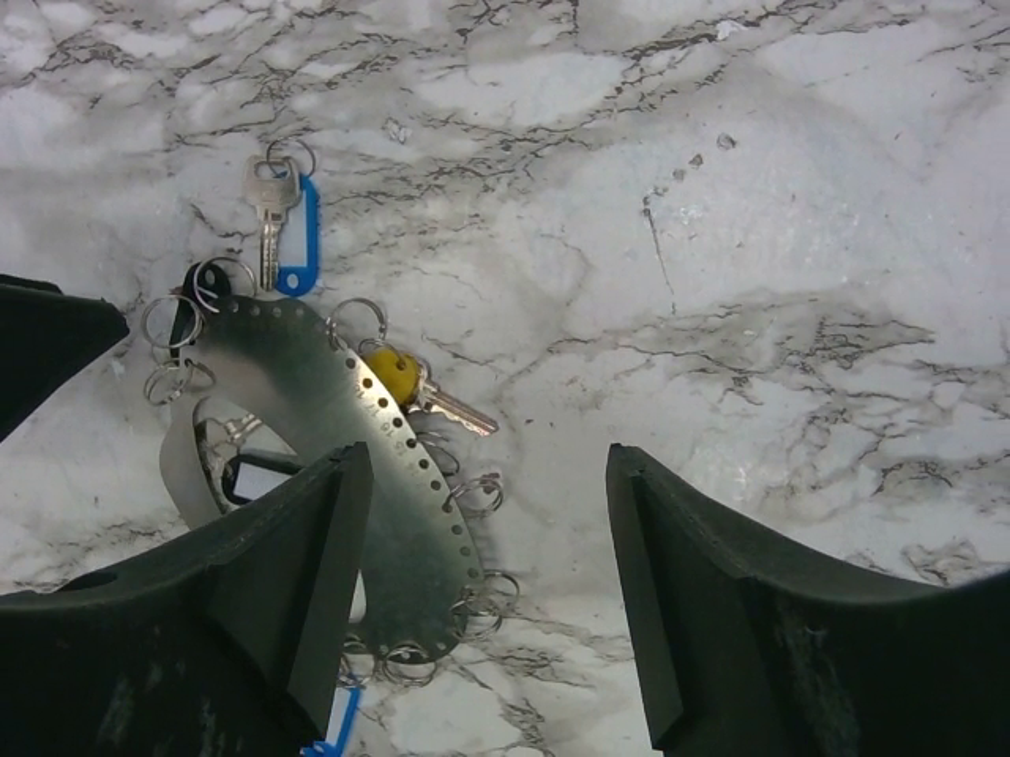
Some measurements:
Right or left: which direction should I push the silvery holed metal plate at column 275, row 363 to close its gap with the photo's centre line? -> Right
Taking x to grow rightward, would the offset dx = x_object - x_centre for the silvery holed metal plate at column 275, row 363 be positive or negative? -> Negative
